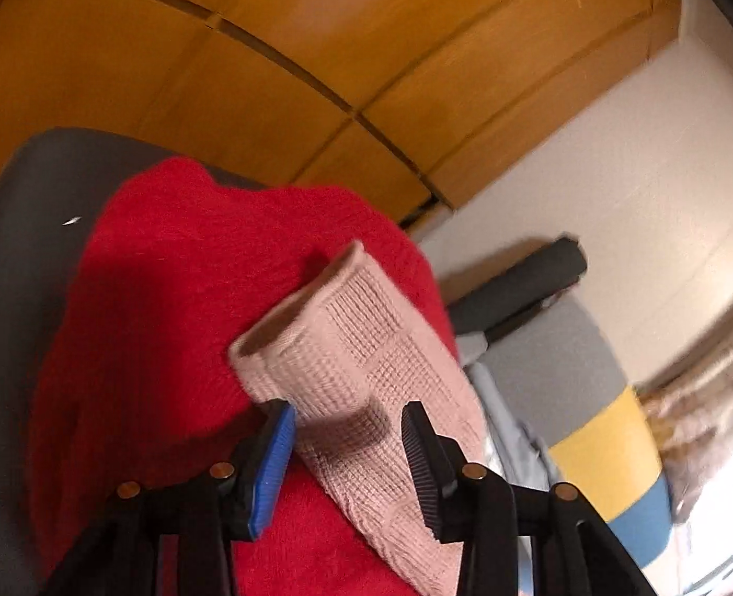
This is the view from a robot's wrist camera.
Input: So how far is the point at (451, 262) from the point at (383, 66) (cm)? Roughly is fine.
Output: Roughly 84 centimetres in a straight line.
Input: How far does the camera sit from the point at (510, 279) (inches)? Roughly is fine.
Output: Depth: 38 inches.
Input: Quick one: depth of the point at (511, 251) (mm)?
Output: Depth: 1129 millimetres.
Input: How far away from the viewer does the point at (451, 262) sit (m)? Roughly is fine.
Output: Maybe 1.24 metres.
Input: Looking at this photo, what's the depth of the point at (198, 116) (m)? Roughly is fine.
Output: 0.45 metres.
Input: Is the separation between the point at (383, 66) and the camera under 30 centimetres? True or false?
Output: false
